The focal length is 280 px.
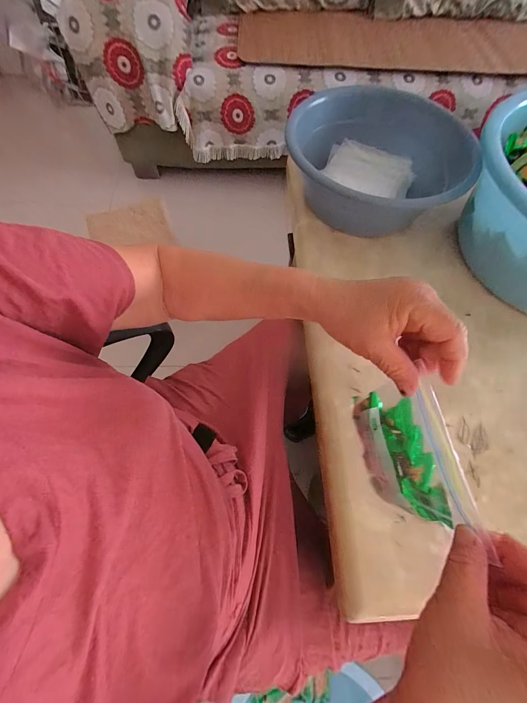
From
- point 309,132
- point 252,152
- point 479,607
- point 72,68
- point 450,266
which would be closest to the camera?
point 479,607

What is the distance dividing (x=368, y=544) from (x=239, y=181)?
4.488ft

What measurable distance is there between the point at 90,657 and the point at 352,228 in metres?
0.63

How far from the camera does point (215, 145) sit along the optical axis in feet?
3.74

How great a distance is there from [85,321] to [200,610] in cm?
25.4

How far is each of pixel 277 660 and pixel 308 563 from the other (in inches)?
4.27

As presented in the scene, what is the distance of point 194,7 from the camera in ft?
3.82

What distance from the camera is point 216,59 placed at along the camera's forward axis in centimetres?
100.5

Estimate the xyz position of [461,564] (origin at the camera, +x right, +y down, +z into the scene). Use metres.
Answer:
(0.124, 0.133, 0.178)

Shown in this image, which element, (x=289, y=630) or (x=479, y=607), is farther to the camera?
(x=289, y=630)

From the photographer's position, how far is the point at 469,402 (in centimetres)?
43.2

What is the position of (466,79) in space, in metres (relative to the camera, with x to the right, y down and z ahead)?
(0.720, -0.963, 1.009)

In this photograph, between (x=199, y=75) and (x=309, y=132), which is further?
(x=199, y=75)

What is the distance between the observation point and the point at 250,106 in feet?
3.38

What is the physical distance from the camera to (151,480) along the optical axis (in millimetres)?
238

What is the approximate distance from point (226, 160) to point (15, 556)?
1385 mm

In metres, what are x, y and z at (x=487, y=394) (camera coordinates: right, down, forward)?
(0.344, 0.066, 0.437)

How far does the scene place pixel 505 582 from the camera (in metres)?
0.19

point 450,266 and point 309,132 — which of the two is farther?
point 309,132

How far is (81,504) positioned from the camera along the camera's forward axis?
0.607 ft

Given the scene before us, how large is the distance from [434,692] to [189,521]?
0.19 meters

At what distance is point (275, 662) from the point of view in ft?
1.16

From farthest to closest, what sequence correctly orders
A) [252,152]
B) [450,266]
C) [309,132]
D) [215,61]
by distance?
[252,152]
[215,61]
[309,132]
[450,266]
